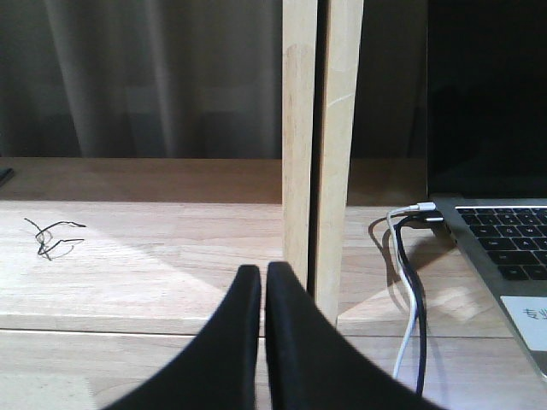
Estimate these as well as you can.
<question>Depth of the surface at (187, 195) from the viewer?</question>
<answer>About 497 millimeters.</answer>
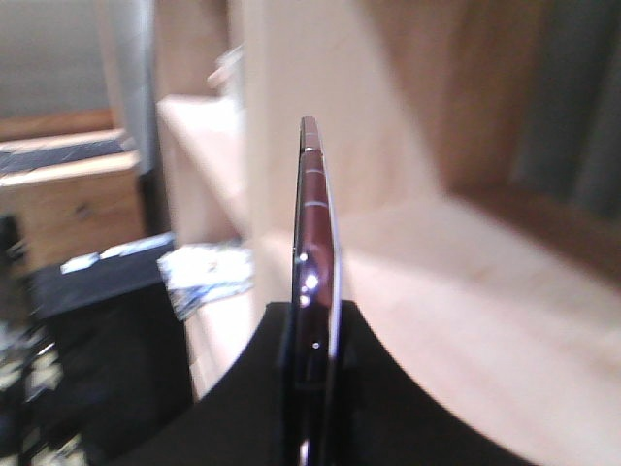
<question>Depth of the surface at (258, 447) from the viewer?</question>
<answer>About 62 millimeters.</answer>
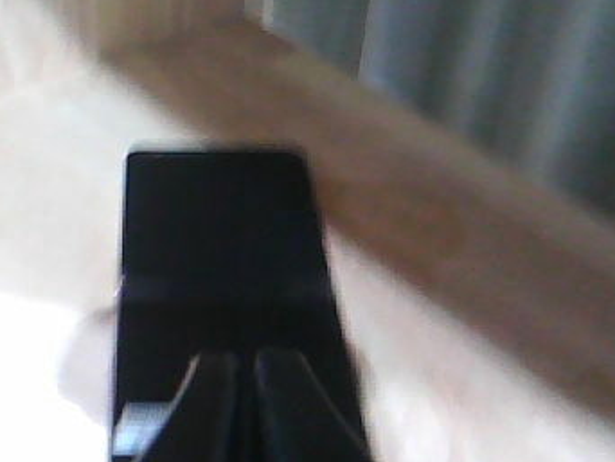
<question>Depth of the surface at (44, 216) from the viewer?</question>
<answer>About 346 millimeters.</answer>
